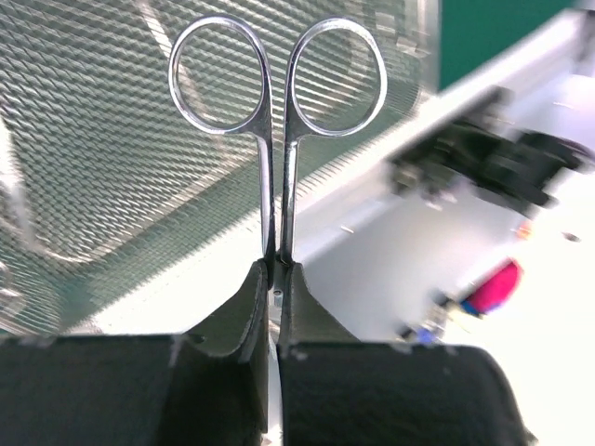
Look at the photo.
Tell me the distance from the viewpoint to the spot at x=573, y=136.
65.3 centimeters

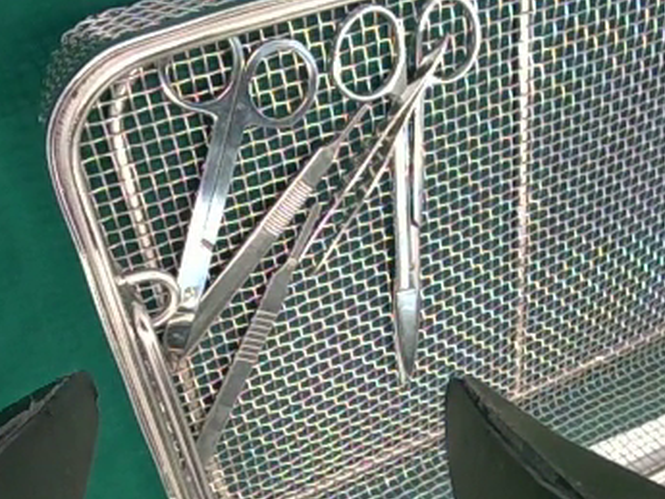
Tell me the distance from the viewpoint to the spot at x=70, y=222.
17.3 centimeters

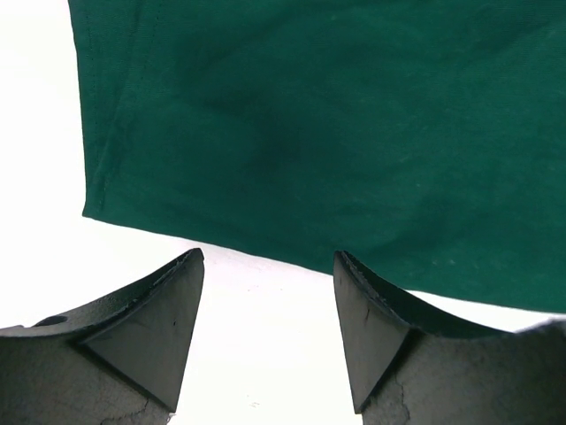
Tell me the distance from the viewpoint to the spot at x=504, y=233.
22.8 centimeters

